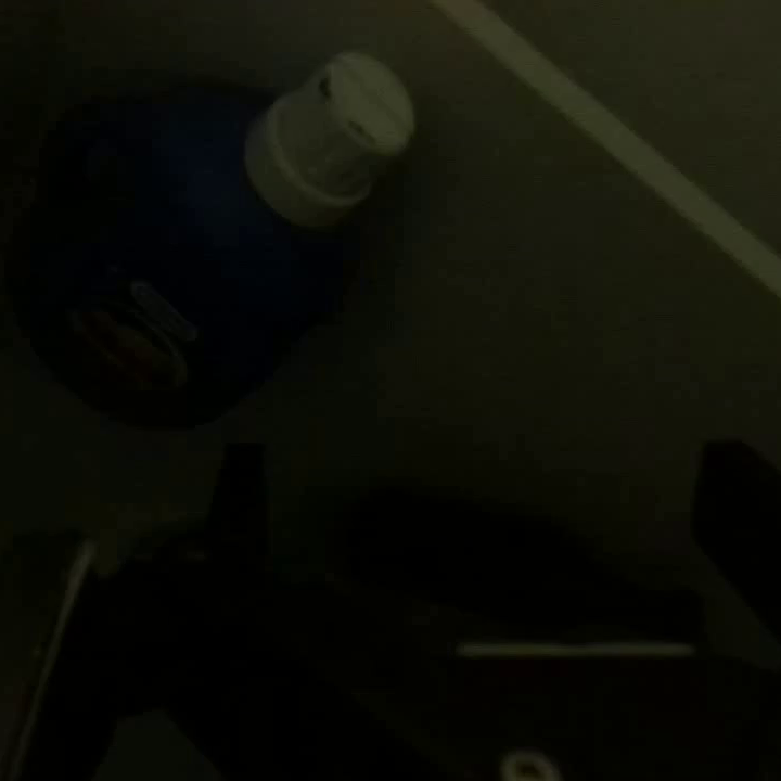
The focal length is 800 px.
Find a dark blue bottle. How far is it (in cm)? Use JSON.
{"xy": [168, 251], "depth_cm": 16.4}
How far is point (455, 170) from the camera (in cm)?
15.9
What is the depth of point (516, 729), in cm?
7.4
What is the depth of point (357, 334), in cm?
20.3
